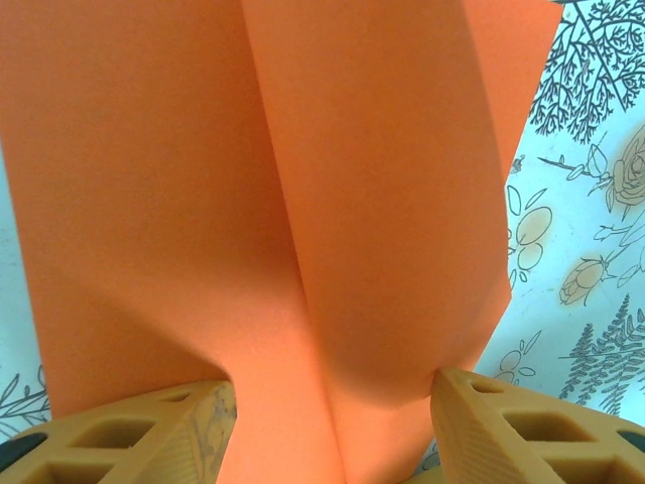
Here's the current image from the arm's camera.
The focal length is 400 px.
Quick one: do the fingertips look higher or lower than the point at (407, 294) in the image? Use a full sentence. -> The fingertips are lower in the image.
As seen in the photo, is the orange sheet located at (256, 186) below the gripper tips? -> No.
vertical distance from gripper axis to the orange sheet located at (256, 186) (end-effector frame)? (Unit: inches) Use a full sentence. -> In end-effector coordinates, the vertical delta from the gripper's pointing axis to the orange sheet located at (256, 186) is 2 inches up.
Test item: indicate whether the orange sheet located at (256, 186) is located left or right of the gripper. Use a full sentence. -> Measured against the claw, the orange sheet located at (256, 186) lies left.
